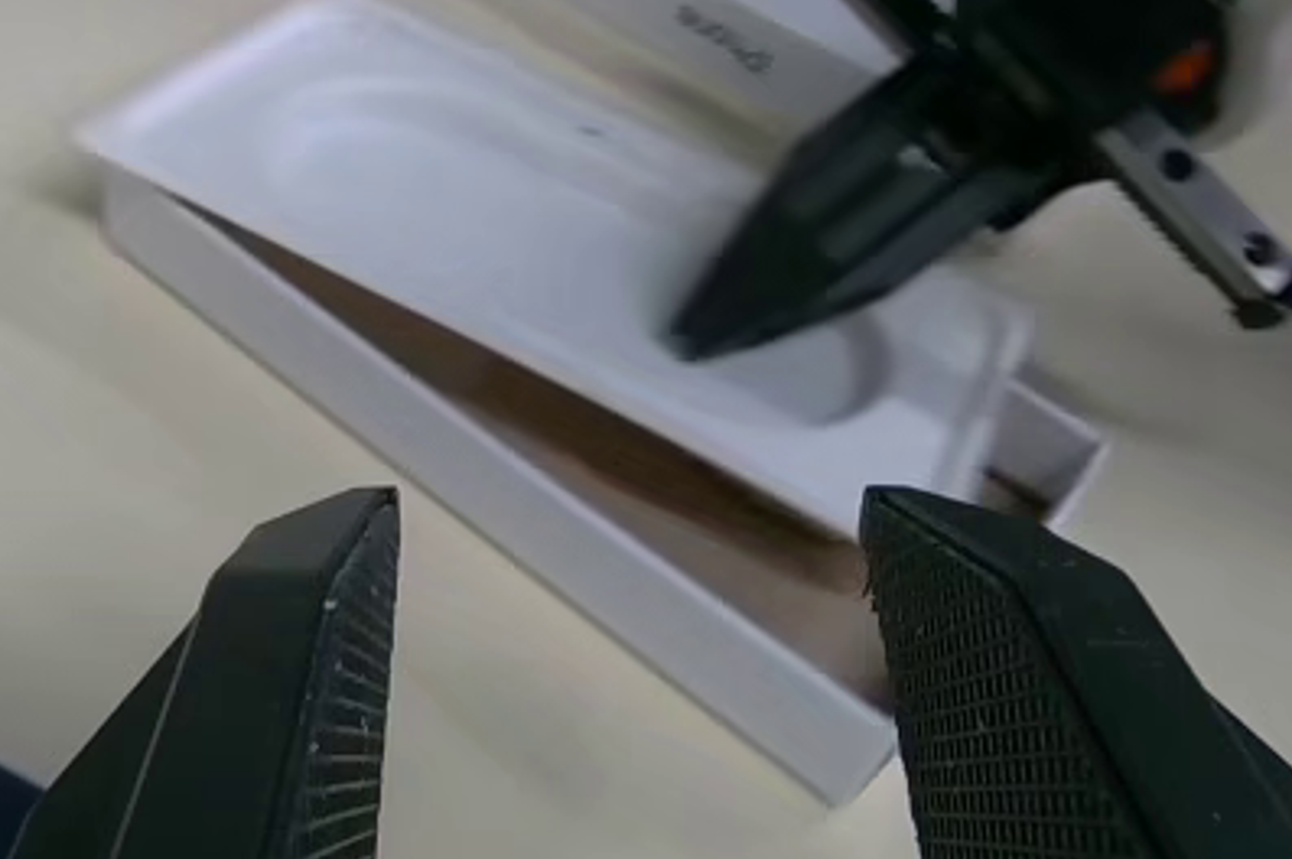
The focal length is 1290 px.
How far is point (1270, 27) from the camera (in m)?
0.209
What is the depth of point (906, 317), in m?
0.244
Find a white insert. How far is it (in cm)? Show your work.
Location: (489, 200)
Opposite edges: (203, 58), (989, 451)
Size in pixels = sqrt((989 - 203)**2 + (451 - 58)**2) = 879 px
Physical size ~ 18.1 cm
Depth = focal length * physical size / size in pixels = 1290 * 18.1 / 879 = 26.6 cm
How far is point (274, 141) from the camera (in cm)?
26.4
